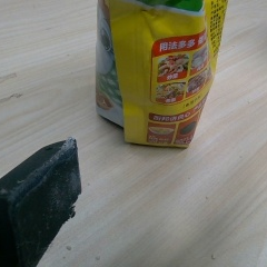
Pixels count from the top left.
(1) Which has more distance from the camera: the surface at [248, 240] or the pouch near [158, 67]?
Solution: The surface at [248, 240].
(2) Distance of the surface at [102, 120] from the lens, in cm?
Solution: 19 cm.
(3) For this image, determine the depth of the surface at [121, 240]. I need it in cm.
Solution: 14 cm.
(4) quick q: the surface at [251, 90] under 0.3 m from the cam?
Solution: Yes.
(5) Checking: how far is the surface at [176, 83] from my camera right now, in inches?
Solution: 5 in.
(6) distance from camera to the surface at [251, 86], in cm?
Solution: 22 cm.
